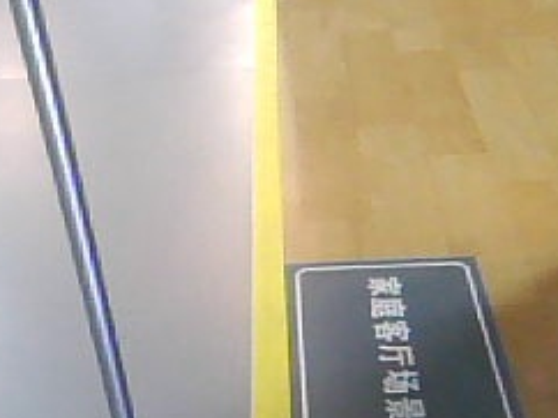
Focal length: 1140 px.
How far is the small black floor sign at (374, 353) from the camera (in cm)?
164.1
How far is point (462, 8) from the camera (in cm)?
272.7
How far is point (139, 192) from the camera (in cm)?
206.2
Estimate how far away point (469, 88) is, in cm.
235.5
